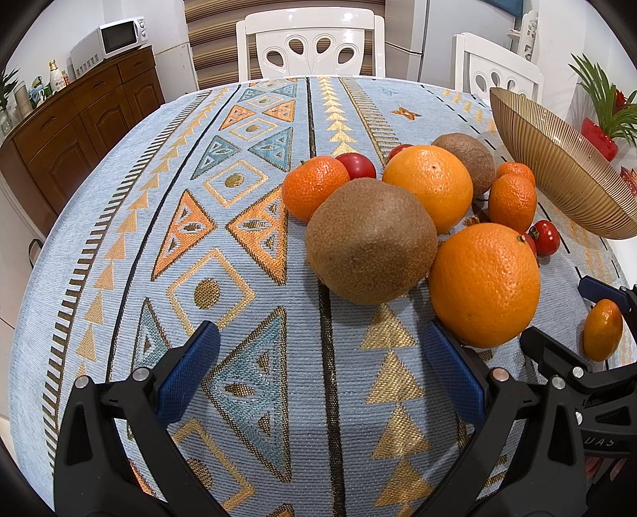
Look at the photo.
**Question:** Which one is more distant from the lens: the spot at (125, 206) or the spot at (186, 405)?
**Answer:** The spot at (125, 206) sits farther back.

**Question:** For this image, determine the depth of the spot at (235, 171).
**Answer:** It's 19.5 cm away.

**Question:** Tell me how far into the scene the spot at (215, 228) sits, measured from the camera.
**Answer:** Roughly 15.6 cm from the viewpoint.

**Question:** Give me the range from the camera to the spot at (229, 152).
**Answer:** The spot at (229, 152) sits about 21.3 cm away.

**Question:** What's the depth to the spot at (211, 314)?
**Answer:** Close to 12.0 cm.

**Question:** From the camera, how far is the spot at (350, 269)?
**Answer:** The spot at (350, 269) sits about 9.5 cm away.

